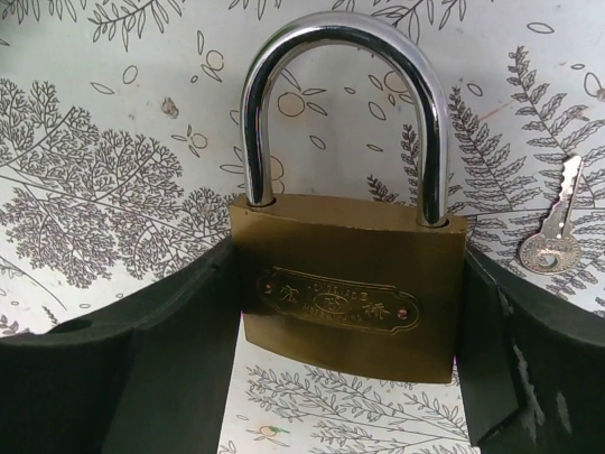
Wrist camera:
To grasp the brass padlock, what opening width is needed, in mm?

57 mm

How long is the brass padlock physically, in mm?

100 mm

If I'm looking through this camera, how far away is the small silver key, in mm?

145 mm

the depth at the brass padlock, in mm?

121 mm

